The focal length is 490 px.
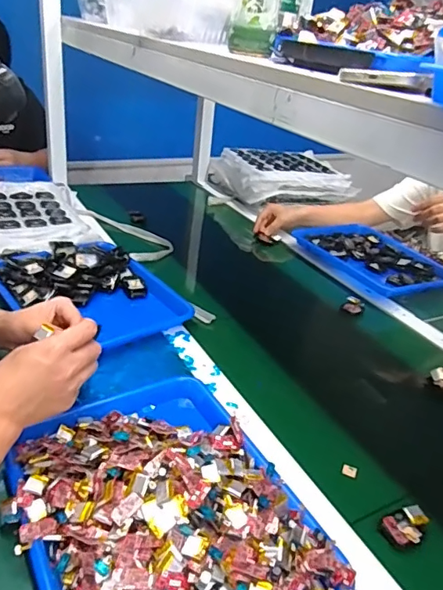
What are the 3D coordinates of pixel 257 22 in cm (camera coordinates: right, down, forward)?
(4.6, -34.2, 60.7)

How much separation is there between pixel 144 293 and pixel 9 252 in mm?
257

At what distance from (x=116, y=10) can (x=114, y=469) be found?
36.30 inches

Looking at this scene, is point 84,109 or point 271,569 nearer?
point 271,569

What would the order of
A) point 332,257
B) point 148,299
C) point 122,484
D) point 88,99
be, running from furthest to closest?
point 88,99
point 332,257
point 148,299
point 122,484

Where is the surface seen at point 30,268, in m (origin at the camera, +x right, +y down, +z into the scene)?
(-0.323, -0.046, 0.839)

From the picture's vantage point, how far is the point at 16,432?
1.573 ft

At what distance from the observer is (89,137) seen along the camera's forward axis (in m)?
1.774

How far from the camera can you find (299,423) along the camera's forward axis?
66.4 cm

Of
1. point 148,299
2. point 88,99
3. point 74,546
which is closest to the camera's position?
point 74,546

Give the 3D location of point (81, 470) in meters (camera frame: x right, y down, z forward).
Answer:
(-0.139, 0.174, 0.491)

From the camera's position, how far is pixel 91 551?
1.401ft

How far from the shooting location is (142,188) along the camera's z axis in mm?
1426

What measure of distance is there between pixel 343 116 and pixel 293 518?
1.273 feet

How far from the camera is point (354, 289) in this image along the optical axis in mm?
989

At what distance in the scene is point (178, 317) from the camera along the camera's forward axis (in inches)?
30.95

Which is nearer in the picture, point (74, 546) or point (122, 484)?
point (74, 546)

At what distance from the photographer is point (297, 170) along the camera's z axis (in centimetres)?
132.1

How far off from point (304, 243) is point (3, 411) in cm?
77.9

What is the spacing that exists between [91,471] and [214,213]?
107.0 cm

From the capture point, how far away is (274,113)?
1.677 feet

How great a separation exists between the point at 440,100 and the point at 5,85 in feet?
1.135

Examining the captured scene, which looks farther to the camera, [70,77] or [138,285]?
[70,77]
